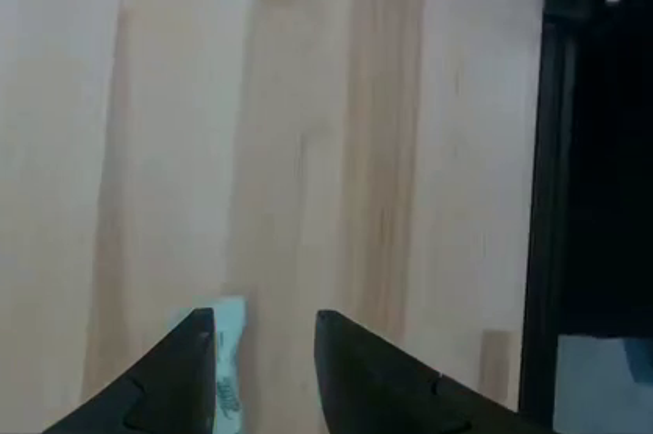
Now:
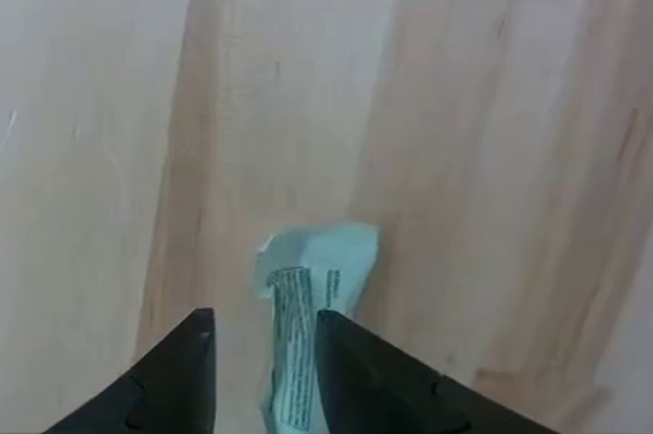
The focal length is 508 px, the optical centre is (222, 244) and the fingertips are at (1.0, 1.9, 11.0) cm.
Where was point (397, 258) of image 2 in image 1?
[258, 321]
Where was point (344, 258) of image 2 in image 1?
[224, 322]
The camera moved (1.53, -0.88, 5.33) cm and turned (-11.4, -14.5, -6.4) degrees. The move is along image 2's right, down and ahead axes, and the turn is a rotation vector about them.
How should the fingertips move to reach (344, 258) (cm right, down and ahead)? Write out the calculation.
In image 1: (224, 322)
Lens distortion: small
With the camera's turn undone = (224, 322) rotated by (11.4, 14.5, 6.4) degrees = (352, 228)
Shift in y = 228 - 258 = -30 px
Pixels from centre = 228 - 244 = -16 px
Depth = (focal length · move down - pixels from centre · move ahead) / shift = (508 · (-0.88) - (-16) · 5.33) / (-30) = (-447.04 - (-85.28)) / (-30) = -361.76 / (-30) = 12.1 cm
Right of the camera = (x - centre x) · depth / focal length = (344 - 222) · 12.1 / 508 = 2.9 cm
Down from the camera = (y - centre y) · depth / focal length = (258 - 244) · 12.1 / 508 = 0.3 cm
Offset = (right, down, depth) - fingertips = (2.9, 0.3, 12.1) - (1.0, 1.9, 11.0) = (1.9, -1.6, 1.1) cm
Between the fingers? no
